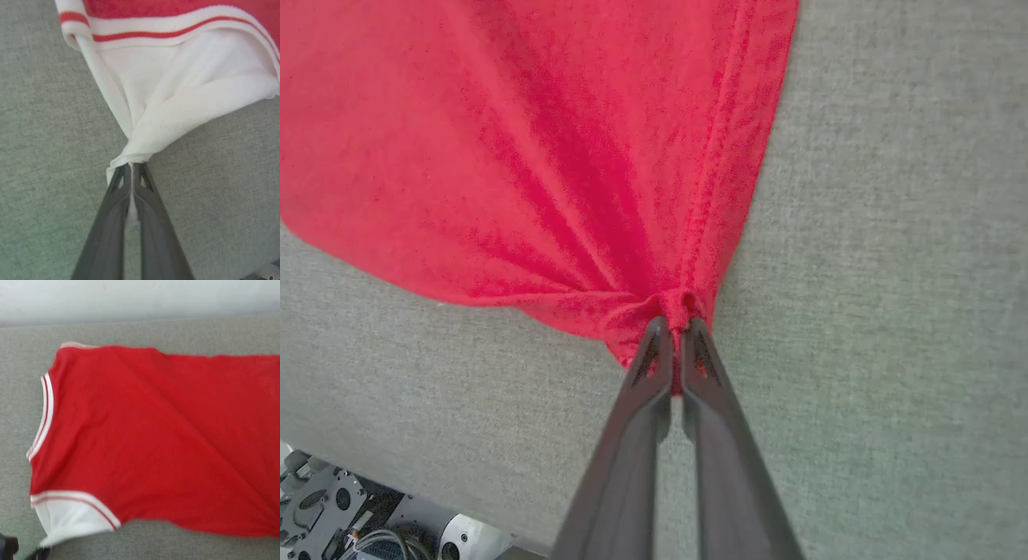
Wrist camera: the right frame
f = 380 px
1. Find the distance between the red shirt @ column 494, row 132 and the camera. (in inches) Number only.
4.9
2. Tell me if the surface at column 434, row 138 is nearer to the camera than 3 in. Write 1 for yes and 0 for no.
0
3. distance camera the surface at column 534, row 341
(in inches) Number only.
5.1
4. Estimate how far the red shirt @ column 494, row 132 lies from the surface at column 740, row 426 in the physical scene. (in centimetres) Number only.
11.4
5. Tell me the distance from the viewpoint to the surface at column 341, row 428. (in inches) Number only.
6.6
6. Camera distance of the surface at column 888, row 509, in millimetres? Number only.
97
